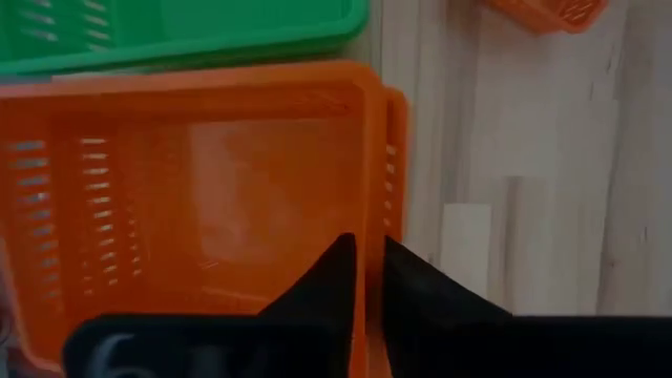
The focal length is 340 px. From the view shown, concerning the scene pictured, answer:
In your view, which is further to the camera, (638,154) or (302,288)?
(638,154)

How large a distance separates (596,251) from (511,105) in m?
0.15

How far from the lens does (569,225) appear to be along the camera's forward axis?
0.965 feet

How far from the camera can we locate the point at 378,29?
30.2cm

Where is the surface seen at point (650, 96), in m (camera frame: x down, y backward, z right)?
(-0.077, -0.272, 0.252)

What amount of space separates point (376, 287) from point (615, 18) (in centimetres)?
32.1

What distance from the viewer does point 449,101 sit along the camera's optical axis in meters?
0.30

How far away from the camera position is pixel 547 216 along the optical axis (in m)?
0.30

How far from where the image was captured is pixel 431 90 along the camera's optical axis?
30.0 centimetres

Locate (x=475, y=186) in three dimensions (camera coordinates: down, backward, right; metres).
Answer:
(-0.005, -0.304, 0.122)

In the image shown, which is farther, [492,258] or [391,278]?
[492,258]

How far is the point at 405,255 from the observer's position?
87 mm

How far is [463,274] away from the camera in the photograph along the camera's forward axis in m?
0.32

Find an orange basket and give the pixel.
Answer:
(189, 194)

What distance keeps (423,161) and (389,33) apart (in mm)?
118

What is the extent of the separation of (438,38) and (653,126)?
189 millimetres

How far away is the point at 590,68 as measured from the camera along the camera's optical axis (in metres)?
0.28

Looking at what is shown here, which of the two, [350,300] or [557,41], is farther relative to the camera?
[557,41]
